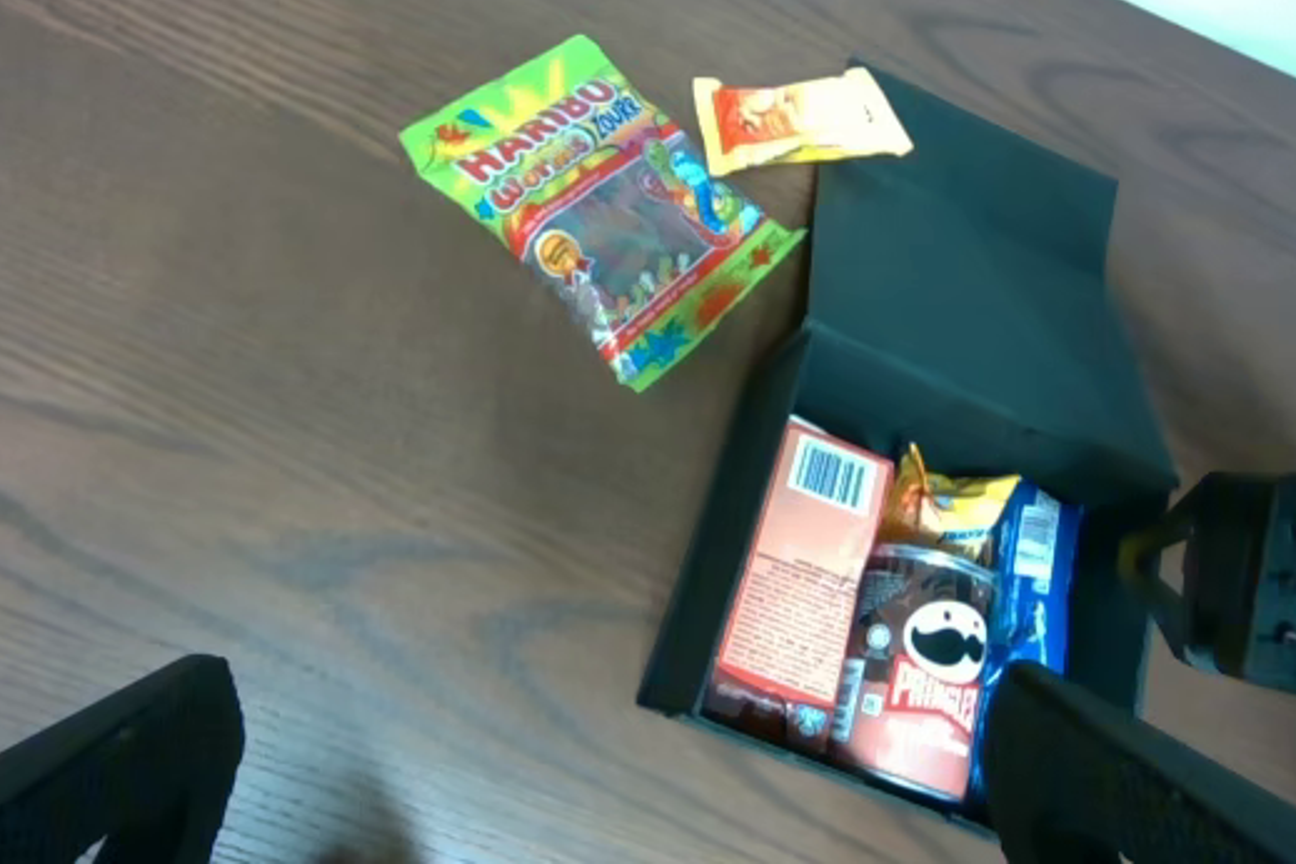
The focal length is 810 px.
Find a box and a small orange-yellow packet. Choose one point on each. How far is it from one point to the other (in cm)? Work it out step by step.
Box: pixel (957, 350), depth: about 39.2 cm
Small orange-yellow packet: pixel (825, 118), depth: about 47.2 cm
Offset across the image: about 14.8 cm
Depth offset = 47.2 - 39.2 = 8.0 cm
Straight-line distance = sqrt(offset across the image^2 + depth offset^2) = sqrt(14.8^2 + 8.0^2) = 16.8 cm
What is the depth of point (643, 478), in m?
0.420
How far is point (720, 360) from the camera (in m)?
0.446
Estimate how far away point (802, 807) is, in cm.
39.1
